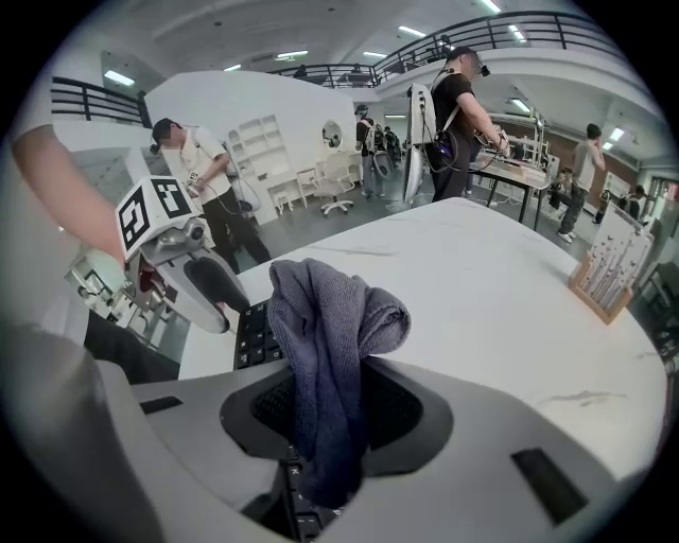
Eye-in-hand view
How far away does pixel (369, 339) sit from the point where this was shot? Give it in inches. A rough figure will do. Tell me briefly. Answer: The distance from the camera to pixel (369, 339) is 4 in.
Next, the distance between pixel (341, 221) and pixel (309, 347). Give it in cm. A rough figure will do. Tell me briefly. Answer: The 3D distance between pixel (341, 221) and pixel (309, 347) comes to 222 cm.
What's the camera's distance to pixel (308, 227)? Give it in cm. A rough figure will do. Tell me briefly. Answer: From the lens, pixel (308, 227) is about 220 cm away.
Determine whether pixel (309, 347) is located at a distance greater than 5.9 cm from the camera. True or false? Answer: True
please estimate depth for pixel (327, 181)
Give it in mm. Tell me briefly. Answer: Measured from the camera, pixel (327, 181) is 2294 mm away.
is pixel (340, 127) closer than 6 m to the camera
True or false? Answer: True
